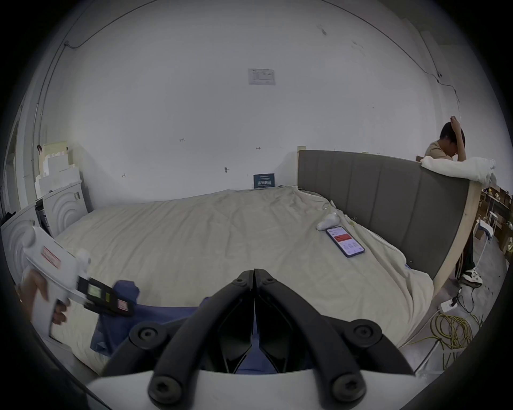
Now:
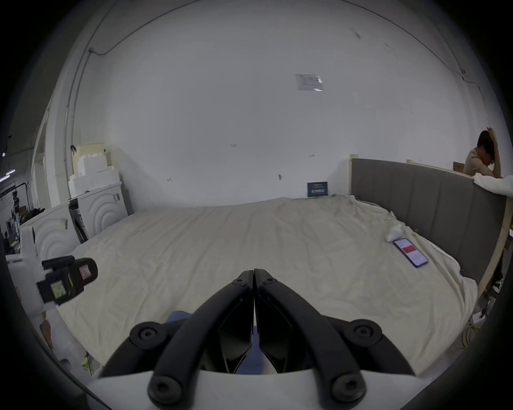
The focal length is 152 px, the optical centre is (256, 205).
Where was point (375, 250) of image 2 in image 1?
[302, 238]
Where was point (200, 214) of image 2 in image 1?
[148, 208]
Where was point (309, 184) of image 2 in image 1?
[255, 176]
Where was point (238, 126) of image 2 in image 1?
[186, 121]
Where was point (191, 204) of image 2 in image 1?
[144, 200]
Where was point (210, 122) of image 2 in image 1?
[161, 118]
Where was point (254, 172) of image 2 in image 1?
[200, 166]
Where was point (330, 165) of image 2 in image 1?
[276, 157]
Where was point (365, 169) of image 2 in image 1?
[309, 160]
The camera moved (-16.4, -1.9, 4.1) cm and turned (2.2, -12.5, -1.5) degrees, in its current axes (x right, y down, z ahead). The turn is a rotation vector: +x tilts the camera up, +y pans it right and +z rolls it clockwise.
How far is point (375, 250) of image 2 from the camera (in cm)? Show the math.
Same point in image 1: (302, 238)
Lens distortion: too large to triangulate
Estimated depth ≈ 42.3 cm
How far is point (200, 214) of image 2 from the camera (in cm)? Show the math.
Same point in image 1: (148, 208)
Lens distortion: too large to triangulate
Estimated depth ≈ 101.1 cm
